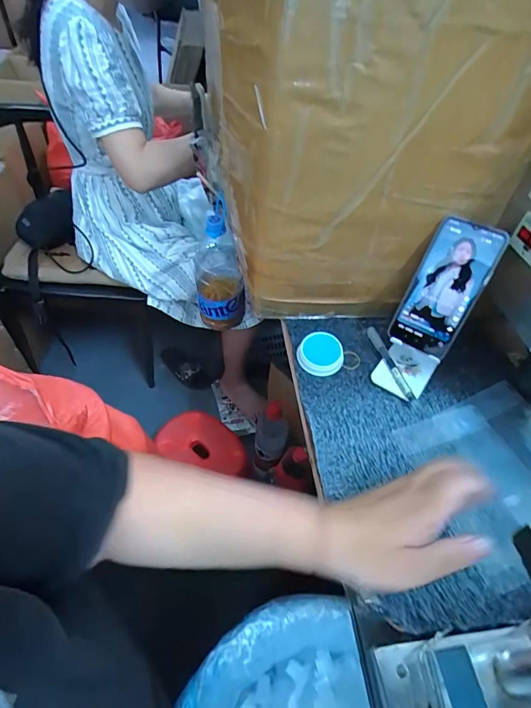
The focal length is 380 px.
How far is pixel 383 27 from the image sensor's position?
1.127 ft

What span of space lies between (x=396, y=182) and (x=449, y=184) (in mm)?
60

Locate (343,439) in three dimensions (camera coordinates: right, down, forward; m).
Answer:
(0.094, 0.103, 0.460)

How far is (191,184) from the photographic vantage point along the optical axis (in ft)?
3.786

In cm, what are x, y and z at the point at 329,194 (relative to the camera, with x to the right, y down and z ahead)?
(7.5, -18.5, 44.4)

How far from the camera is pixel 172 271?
3.137ft

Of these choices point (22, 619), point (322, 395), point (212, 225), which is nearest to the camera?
point (22, 619)

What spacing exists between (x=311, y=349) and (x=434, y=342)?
6.16 inches

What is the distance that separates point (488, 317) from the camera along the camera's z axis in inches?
24.42

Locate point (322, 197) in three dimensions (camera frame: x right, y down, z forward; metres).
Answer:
(0.067, -0.184, 0.447)

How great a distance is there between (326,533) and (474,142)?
1.359ft

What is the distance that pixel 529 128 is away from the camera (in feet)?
1.303

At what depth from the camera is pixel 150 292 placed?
970 mm

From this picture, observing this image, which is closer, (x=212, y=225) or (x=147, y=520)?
(x=147, y=520)

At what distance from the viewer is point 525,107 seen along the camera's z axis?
380 millimetres

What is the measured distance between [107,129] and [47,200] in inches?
17.09

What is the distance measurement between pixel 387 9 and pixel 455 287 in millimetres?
282

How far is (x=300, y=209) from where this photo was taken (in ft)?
1.523

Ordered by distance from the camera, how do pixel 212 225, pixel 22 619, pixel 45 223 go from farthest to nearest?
pixel 45 223 > pixel 212 225 > pixel 22 619

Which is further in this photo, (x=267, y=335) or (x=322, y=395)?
(x=267, y=335)

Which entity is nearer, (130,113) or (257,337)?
(130,113)

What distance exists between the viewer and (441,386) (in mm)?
519

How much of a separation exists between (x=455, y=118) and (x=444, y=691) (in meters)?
0.508
